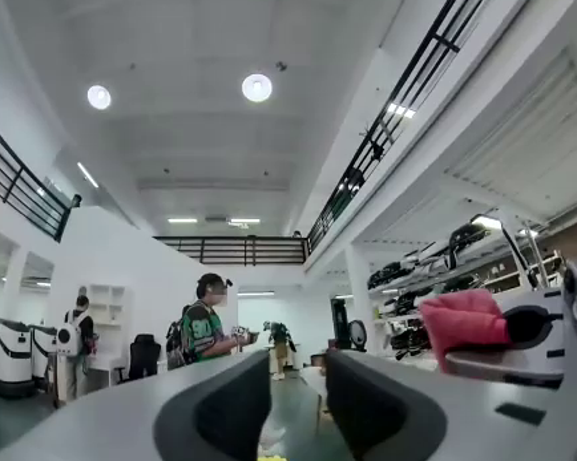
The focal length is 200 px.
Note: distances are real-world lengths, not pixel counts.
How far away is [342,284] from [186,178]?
5.646 meters

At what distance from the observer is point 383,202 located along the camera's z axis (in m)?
2.291

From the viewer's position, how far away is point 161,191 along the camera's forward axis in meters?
5.843

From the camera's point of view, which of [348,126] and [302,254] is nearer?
[348,126]

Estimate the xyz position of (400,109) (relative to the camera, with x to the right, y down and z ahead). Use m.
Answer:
(1.424, -1.598, 2.228)

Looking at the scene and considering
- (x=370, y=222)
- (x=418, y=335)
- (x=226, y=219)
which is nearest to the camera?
(x=418, y=335)

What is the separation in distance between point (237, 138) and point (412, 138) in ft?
14.216

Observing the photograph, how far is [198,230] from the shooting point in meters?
6.575

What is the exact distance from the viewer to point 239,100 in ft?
13.365

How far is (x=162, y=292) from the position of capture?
9.736 feet

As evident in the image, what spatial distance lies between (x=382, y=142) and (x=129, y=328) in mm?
4856

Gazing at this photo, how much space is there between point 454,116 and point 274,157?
4.740 metres

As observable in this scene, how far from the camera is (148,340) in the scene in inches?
98.03

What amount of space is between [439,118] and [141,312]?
4555 millimetres

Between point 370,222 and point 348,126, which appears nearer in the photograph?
point 370,222

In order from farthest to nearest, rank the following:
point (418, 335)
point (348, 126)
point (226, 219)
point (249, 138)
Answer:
point (226, 219) > point (249, 138) > point (348, 126) > point (418, 335)

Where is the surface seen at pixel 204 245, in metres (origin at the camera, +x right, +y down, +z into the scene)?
(-2.180, 0.351, 4.979)

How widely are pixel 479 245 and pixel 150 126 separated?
6139 millimetres

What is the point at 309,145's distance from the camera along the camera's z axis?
5.293 metres

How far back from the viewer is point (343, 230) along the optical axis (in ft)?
10.852

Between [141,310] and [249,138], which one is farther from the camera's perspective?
[249,138]

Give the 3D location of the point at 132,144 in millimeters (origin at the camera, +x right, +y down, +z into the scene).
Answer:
(-3973, -2300, 4297)

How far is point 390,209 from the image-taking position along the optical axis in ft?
7.690
